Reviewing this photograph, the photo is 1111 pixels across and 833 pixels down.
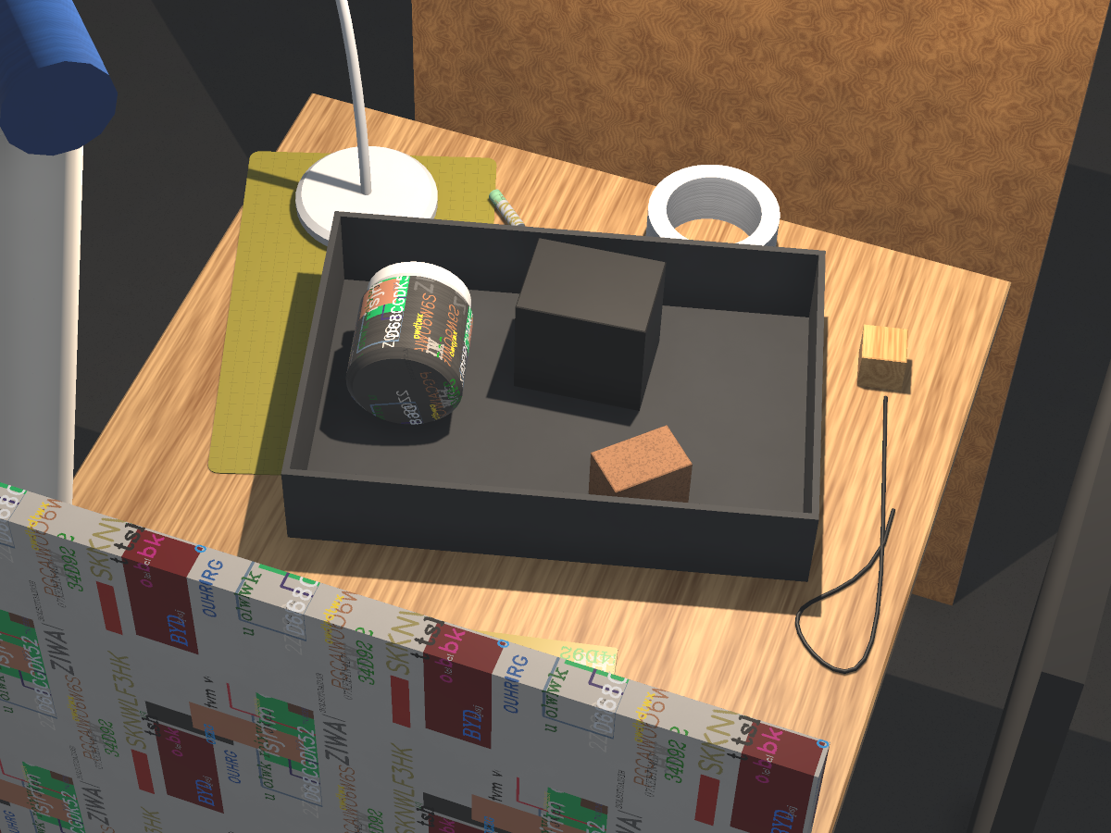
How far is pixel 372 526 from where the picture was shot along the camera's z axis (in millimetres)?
1761

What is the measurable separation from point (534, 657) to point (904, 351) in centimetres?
78.1

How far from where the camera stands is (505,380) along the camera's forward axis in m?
1.877

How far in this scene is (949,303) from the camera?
194.5cm

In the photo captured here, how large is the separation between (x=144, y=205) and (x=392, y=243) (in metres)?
1.241

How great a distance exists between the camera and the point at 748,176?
196.2 cm

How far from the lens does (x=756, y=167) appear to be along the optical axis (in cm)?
231.9

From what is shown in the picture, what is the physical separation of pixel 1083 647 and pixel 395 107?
7.154 feet

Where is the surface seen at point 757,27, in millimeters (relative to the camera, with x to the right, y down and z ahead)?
(182, -349, 2189)

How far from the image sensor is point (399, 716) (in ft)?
3.958

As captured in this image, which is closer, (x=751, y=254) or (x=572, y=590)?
(x=572, y=590)

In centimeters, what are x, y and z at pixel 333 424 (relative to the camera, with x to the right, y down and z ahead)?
(-16.8, 0.6, 184.5)

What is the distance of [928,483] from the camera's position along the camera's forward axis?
1.828 meters

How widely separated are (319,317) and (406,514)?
0.174m

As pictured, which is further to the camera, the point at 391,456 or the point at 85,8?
the point at 85,8

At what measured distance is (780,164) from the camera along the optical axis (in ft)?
7.559
